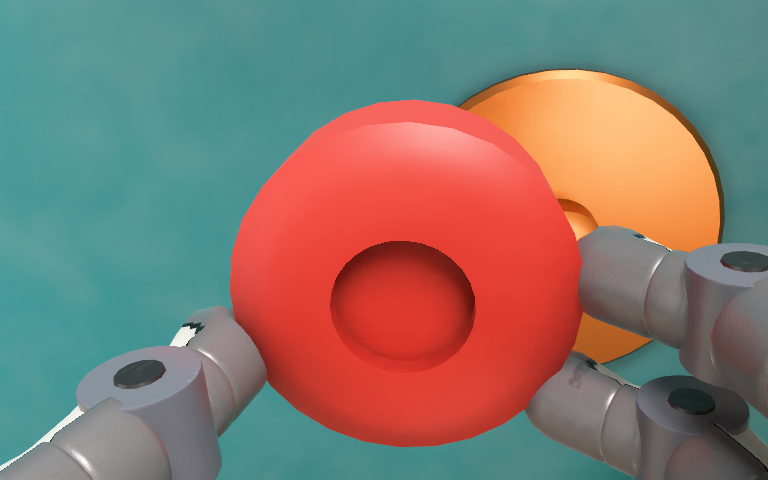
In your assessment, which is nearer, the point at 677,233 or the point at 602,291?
the point at 602,291

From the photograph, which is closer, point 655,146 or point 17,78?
point 655,146

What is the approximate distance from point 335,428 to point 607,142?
0.208m

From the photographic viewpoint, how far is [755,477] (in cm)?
9.1

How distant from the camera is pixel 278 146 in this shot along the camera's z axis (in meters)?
0.314

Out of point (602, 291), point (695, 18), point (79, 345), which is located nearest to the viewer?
point (602, 291)

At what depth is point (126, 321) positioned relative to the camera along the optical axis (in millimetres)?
355

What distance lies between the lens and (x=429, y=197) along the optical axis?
0.353 ft

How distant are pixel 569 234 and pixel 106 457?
7.5 centimetres

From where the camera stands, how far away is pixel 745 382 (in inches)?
3.44

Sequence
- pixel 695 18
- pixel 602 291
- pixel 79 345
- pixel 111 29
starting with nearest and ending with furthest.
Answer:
pixel 602 291 → pixel 695 18 → pixel 111 29 → pixel 79 345

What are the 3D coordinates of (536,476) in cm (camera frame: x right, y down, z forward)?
(8.0, 12.4, 36.8)

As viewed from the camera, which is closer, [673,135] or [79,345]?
[673,135]

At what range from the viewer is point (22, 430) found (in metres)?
0.387

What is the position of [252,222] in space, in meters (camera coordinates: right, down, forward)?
(-0.022, -0.003, 0.114)

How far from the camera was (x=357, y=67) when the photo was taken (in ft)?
0.978

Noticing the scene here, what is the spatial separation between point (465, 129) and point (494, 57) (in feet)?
0.633

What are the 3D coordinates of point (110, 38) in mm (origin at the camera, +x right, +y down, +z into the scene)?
(-118, -87, 303)

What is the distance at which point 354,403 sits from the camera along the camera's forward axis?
0.398ft

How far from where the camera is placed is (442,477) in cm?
37.3

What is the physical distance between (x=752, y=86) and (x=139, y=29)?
0.258 metres

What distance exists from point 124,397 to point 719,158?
0.274 m

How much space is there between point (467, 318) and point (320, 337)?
0.025 metres
